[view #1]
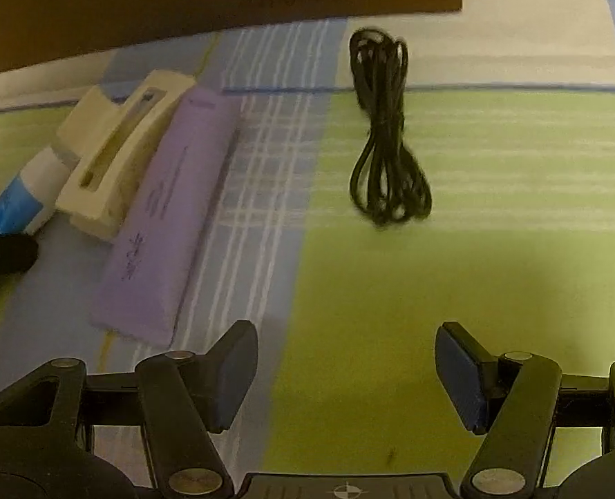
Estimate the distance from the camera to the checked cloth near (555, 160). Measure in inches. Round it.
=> 8 inches.
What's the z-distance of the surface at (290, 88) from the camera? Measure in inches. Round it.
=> 10 inches.
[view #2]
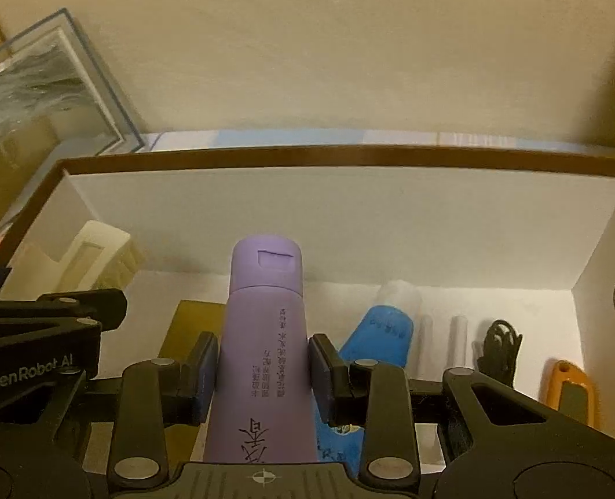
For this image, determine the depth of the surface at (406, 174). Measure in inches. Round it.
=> 8 inches.
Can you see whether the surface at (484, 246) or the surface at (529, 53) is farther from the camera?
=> The surface at (529, 53).
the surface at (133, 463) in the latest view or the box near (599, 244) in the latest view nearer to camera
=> The surface at (133, 463) in the latest view.
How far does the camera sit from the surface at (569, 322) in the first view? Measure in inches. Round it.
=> 7 inches.
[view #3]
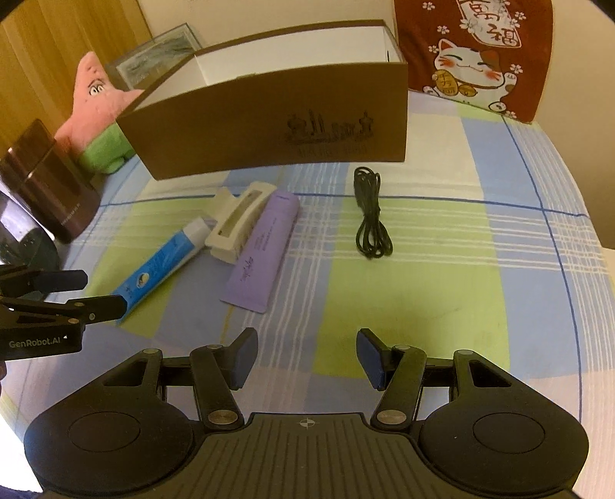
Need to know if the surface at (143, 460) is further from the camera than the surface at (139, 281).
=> No.
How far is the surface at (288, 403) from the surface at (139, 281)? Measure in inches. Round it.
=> 7 inches.
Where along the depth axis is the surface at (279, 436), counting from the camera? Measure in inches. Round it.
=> 2 inches.
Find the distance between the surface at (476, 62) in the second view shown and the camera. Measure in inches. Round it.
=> 13 inches.
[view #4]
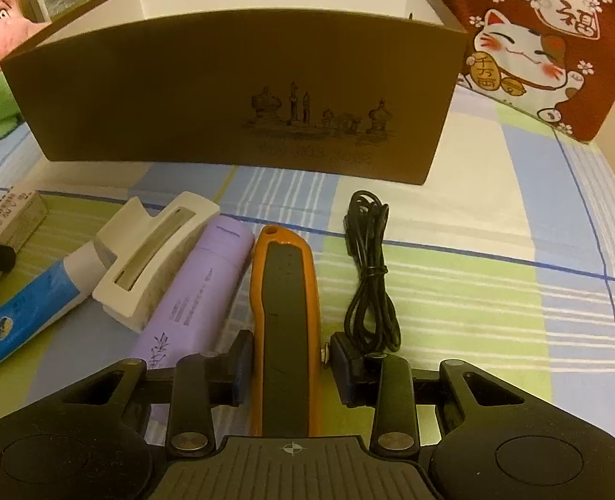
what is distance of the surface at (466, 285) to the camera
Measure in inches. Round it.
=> 8 inches.
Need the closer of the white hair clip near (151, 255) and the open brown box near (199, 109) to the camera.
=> The white hair clip.
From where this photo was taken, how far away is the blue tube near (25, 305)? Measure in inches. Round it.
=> 6 inches.
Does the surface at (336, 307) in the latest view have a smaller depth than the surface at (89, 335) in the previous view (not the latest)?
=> Yes.
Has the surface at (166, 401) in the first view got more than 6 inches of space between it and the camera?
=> No.
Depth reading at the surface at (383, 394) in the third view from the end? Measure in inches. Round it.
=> 3 inches.
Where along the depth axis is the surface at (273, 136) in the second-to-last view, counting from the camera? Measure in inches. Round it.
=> 11 inches.
